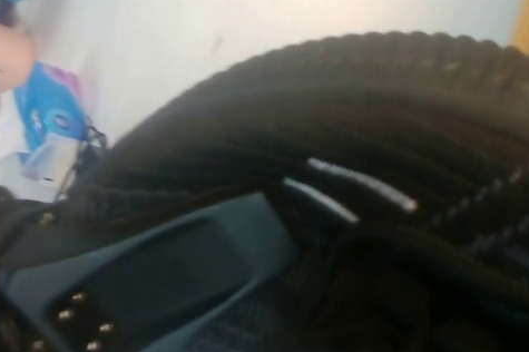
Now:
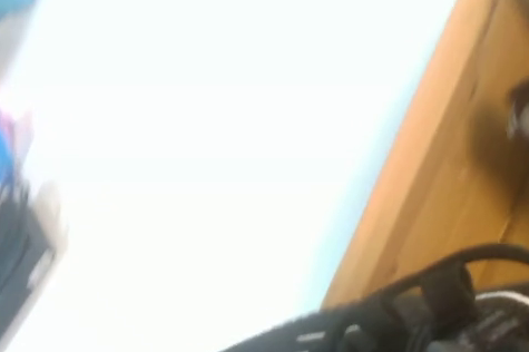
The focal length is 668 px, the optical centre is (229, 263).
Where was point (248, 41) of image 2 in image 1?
out of view
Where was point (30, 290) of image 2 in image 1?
hidden
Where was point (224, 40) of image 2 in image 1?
out of view
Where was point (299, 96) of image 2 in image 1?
out of view
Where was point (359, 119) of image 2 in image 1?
out of view
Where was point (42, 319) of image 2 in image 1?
hidden
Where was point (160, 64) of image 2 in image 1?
out of view
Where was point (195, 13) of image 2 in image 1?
out of view
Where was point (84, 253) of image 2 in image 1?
hidden
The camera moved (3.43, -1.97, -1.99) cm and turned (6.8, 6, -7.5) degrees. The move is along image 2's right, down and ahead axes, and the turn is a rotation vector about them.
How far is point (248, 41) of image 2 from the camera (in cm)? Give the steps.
Match in image 1: out of view, so can't triangulate
Estimated depth ~ 66.7 cm
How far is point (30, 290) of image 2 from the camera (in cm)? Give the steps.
Match in image 1: hidden, so can't triangulate
Estimated depth ~ 78.2 cm
